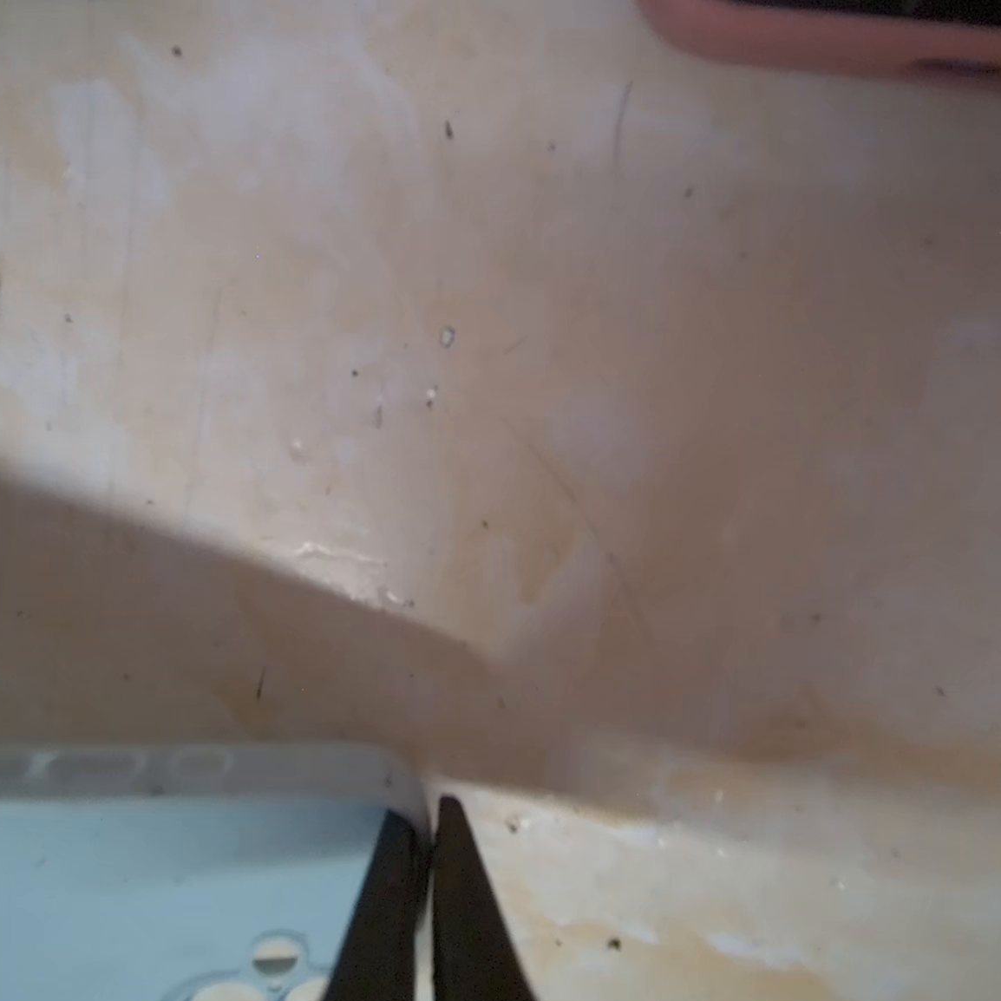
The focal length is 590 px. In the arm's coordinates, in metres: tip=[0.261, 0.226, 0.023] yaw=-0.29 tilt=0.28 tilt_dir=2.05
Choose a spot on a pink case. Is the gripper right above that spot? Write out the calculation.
Pink case: pixel (818, 41)
Where the gripper would land: (413, 823)
Gap right in the picture ~ 0.044 m
Gap up in the picture ~ 0.101 m
Picture right, in the arm's axes = (cos(yaw), sin(yaw)) = (cos(-0.29), sin(-0.29)) = (0.958, -0.286)
Picture up, in the arm's axes = (-sin(yaw), cos(yaw)) = (0.286, 0.958)
Move = gap right * picture right + gap up * picture up = 0.044 * (0.958, -0.286) + 0.101 * (0.286, 0.958) = (0.071, 0.084) m
Target = tip + move = (0.261, 0.226) + (0.071, 0.084) = (0.332, 0.310) m
Distance to move = sqrt(0.071**2 + 0.084**2) = 0.110 m
Lined up (within 0.02 m)? 0.110 >= 0.02, so no
